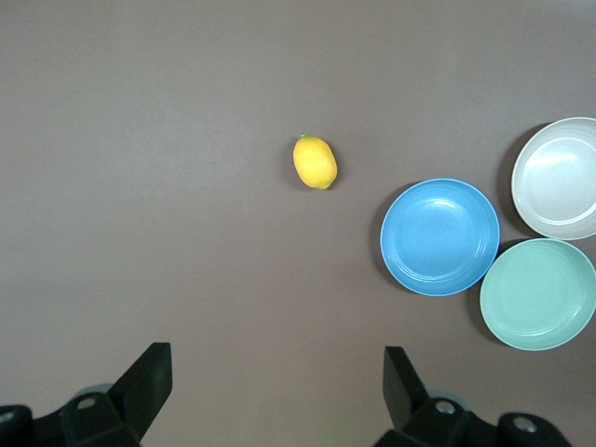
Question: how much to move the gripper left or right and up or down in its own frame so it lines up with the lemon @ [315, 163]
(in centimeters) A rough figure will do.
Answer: Move 3 cm right and 13 cm up.

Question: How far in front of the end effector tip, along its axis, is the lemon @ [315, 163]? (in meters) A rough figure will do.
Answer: It's 0.40 m.

